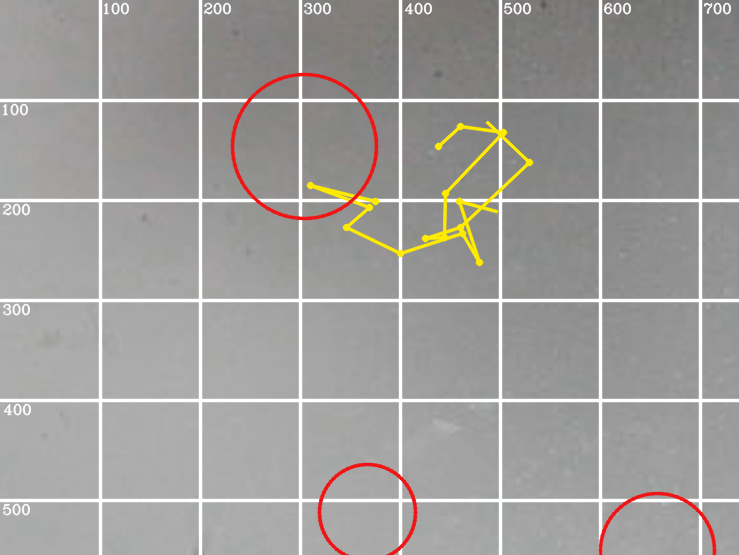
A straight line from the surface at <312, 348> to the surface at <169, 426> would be 3.9 cm long.
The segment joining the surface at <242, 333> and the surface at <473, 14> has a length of 8.7 cm.
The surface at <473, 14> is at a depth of 27.4 cm.
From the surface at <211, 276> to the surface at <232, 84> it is 4.4 cm.
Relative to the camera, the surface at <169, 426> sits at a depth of 29.7 cm.
